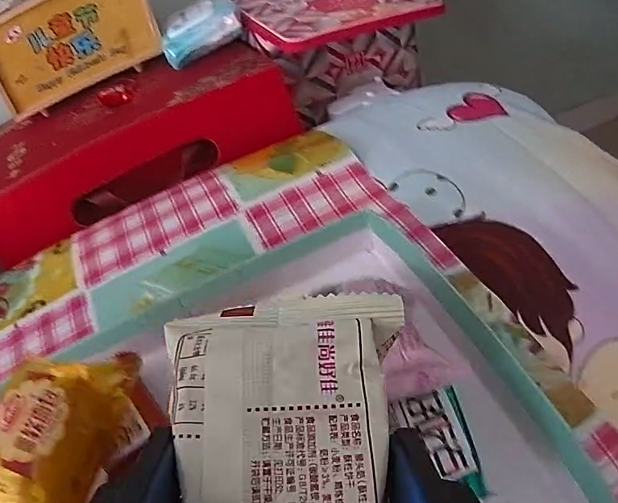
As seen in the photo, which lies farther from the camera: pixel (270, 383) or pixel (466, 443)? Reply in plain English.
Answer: Of pixel (270, 383) and pixel (466, 443), the one with the larger depth is pixel (466, 443).
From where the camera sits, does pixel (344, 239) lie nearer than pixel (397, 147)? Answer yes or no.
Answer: yes
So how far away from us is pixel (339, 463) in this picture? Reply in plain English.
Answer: From the viewpoint of this photo, pixel (339, 463) is 10.2 cm away.
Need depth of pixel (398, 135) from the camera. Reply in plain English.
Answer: The z-distance from the camera to pixel (398, 135) is 38.5 cm.
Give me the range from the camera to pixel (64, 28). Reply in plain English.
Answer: In camera coordinates, pixel (64, 28) has a depth of 47.9 cm.
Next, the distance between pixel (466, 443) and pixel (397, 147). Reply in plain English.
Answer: Pixel (466, 443) and pixel (397, 147) sit about 25.1 cm from each other.
